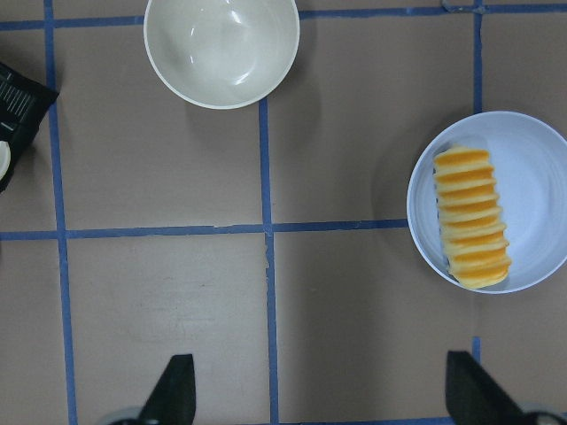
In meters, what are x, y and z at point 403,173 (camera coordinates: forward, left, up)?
(0.473, -0.135, 0.047)

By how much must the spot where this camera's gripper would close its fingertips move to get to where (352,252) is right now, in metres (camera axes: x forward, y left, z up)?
(0.318, -0.065, 0.012)

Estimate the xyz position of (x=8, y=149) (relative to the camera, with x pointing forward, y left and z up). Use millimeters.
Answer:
(438, 297, 70)

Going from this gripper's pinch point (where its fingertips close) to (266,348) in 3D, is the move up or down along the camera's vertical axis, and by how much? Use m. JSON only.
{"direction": "down", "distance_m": 0.101}

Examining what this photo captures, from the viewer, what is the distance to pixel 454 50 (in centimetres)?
46.4

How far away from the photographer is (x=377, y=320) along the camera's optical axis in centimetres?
48.2

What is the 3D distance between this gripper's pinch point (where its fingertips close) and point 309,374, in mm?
352

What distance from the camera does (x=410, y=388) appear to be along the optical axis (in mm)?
487

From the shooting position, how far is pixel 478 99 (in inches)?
18.42

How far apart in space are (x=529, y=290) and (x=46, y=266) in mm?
566

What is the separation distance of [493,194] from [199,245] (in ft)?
1.076

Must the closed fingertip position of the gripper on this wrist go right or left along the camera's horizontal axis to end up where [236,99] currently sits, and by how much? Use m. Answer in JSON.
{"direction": "left", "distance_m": 0.064}

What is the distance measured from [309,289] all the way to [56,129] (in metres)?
0.345

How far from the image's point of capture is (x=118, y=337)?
1.588 feet

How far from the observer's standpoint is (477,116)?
0.442 m

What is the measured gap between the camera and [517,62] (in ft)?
1.526

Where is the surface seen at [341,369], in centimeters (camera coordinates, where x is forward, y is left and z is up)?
(48.6, -6.6, -18.4)

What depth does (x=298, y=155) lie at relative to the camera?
0.472 m

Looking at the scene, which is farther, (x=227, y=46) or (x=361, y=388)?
(x=361, y=388)

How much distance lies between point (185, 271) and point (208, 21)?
11.05 inches

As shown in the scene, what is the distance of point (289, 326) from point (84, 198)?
0.280m

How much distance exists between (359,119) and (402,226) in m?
0.132

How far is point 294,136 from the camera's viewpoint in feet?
1.543

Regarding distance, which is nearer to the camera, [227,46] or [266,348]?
[227,46]
